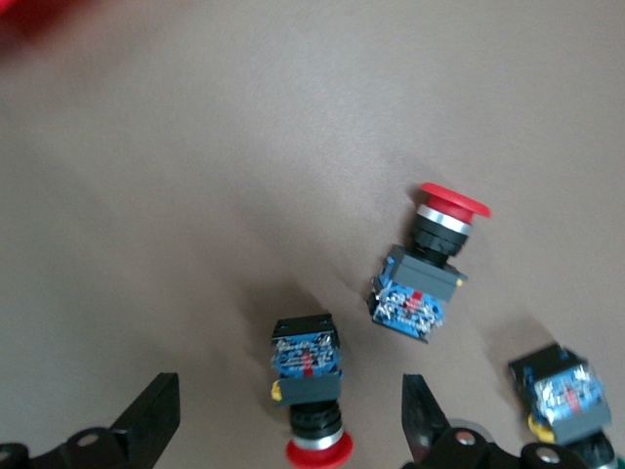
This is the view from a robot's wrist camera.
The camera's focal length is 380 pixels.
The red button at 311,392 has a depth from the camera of 20.0cm.
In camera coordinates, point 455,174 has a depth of 21.1cm.
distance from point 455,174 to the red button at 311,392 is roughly 14.3cm
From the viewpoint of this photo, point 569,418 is 20.4cm away.
